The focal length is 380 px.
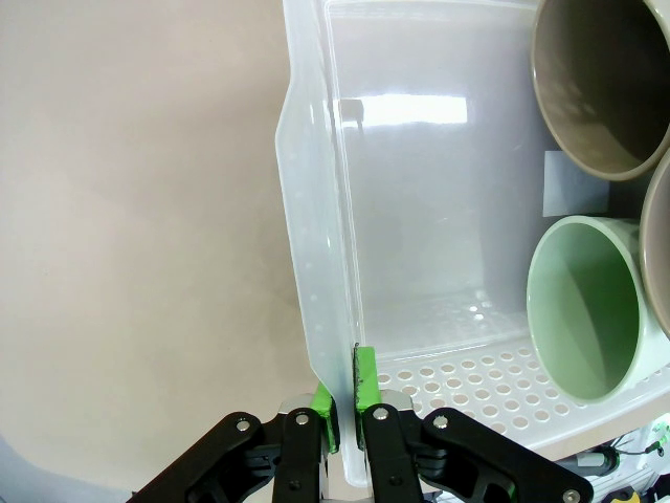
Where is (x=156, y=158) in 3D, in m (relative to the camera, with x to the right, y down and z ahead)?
(-0.094, -0.052, 0.181)

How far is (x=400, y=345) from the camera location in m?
0.223

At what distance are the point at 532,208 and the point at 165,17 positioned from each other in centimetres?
22.7

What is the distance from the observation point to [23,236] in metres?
0.195

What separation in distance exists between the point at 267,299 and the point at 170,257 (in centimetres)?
6.0

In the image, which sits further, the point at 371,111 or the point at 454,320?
the point at 454,320

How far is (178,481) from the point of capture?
0.238 feet

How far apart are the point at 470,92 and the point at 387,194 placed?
2.77 inches

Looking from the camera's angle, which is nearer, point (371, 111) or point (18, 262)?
point (371, 111)

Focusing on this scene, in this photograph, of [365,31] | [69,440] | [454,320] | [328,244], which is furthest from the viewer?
[69,440]

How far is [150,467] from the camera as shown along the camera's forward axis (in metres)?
0.263

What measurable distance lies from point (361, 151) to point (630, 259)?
5.19 inches

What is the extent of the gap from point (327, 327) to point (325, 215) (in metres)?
0.033

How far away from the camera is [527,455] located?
0.075 metres

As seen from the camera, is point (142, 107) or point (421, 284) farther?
point (421, 284)

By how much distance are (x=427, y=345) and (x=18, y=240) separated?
283 mm

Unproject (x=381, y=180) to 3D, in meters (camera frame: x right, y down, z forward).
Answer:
(0.024, -0.039, 0.189)

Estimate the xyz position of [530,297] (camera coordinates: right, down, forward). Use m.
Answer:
(0.108, 0.022, 0.189)

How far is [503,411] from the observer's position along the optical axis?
0.573 feet

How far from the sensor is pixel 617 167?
0.142 meters

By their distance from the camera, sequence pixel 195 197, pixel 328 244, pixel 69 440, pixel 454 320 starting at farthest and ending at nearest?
pixel 69 440
pixel 454 320
pixel 195 197
pixel 328 244

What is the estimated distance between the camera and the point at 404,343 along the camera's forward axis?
22.2cm

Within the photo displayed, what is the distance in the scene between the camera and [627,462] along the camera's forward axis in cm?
48.2
